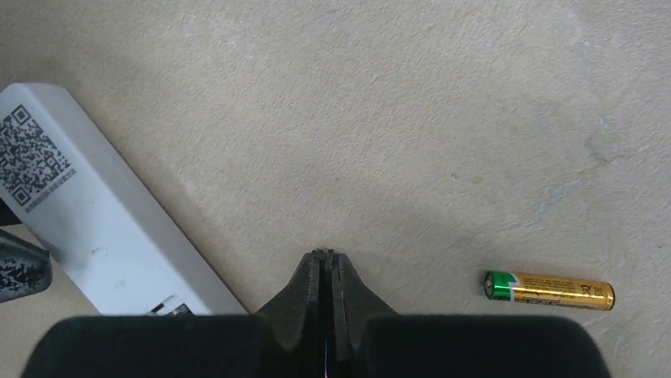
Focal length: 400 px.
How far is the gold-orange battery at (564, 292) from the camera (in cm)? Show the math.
Physical span ≈ 4.4 cm
Endpoints: (485, 284), (614, 297)
Span in the image = √((614 − 485)² + (297 − 284)²) = 130 px
Distance = focal length × physical span ÷ span in the image = 400 × 4.4 ÷ 130 = 13.5 cm
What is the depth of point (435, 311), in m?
0.155
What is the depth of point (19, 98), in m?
0.131
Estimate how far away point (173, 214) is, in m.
0.156
